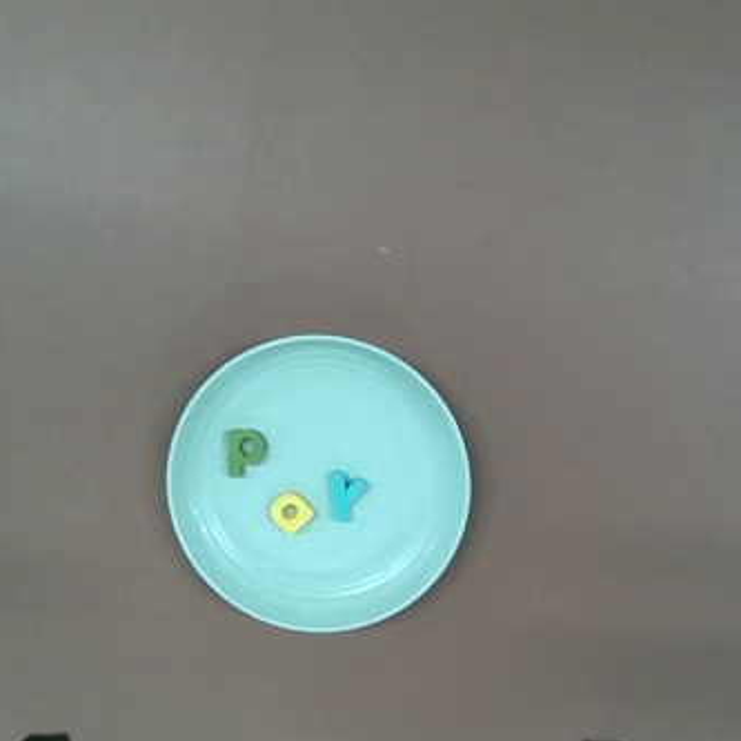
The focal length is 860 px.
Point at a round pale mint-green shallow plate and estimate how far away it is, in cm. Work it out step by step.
Position in the image: (337, 403)
Edge pixels: (168, 483), (470, 483)
Size in the image = 470 - 168 = 302 px
Real size ≈ 19.9 cm
Depth = focal length × real size / size in the image = 860 × 19.9 / 302 = 56.7 cm
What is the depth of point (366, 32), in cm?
53.7
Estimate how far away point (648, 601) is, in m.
0.597
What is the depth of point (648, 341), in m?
0.567
